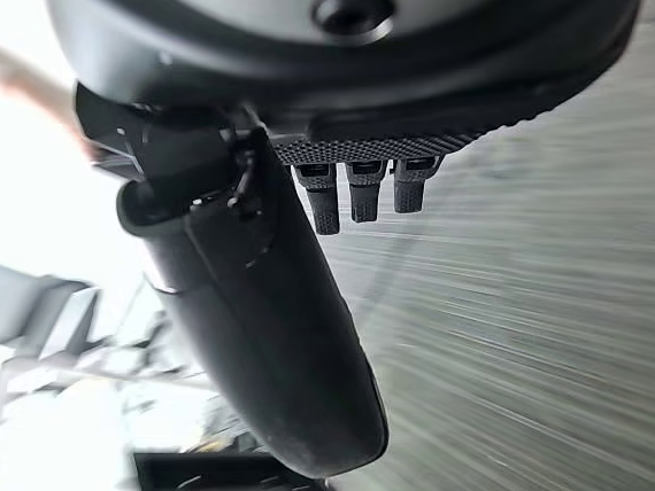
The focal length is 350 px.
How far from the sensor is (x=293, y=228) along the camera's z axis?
7.1 centimetres

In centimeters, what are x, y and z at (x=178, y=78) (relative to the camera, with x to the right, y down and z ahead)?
(-2.2, -2.4, 5.0)

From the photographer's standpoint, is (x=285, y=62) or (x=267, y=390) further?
(x=267, y=390)

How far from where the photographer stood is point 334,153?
0.09 meters

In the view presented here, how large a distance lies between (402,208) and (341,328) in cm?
8.9

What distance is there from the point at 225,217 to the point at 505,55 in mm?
50

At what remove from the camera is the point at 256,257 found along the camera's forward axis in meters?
0.07

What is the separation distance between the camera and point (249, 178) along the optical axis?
0.207 feet

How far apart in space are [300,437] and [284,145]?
0.07 meters

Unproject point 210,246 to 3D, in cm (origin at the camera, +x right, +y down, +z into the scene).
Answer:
(-2.1, 0.0, 6.1)

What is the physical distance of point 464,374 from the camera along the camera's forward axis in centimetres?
70.6

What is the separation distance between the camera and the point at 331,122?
0.196 ft

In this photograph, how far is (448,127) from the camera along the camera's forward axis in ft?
0.20

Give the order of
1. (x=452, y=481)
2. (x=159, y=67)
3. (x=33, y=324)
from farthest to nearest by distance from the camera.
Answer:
1. (x=33, y=324)
2. (x=452, y=481)
3. (x=159, y=67)

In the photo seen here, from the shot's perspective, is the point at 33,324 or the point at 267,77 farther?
the point at 33,324

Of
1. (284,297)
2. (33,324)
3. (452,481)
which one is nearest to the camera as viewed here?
(284,297)

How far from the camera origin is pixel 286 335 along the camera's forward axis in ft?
0.25

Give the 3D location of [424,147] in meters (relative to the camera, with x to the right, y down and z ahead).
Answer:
(0.023, -0.023, 0.082)

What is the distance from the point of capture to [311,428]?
3.47 inches

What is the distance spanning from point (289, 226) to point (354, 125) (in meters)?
0.02

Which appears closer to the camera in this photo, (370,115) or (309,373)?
(370,115)

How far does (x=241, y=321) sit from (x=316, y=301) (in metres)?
0.02

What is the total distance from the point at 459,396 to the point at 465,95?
0.76 meters
